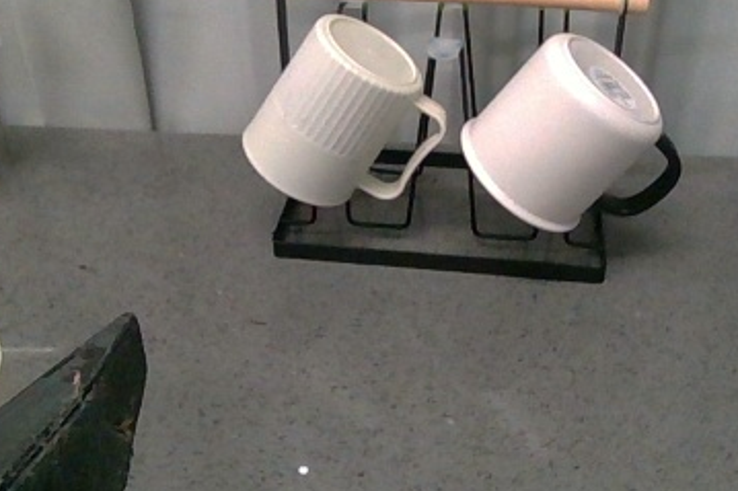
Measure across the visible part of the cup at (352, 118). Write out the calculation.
Actual span: about 11.4 cm
Edge pixels: (298, 200), (400, 48)
Apparent span = sqrt((400 - 298)^2 + (200 - 48)^2) = 183 px
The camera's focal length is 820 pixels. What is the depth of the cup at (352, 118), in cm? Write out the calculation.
Depth = focal length * actual span / apparent span = 820 * 11.4 / 183 = 51.1 cm
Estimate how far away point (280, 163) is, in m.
0.50
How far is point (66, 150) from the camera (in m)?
0.69
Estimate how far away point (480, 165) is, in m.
0.49
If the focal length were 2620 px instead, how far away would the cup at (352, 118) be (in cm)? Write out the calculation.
Depth = focal length * actual span / apparent span = 2620 * 11.4 / 183 = 163.2 cm
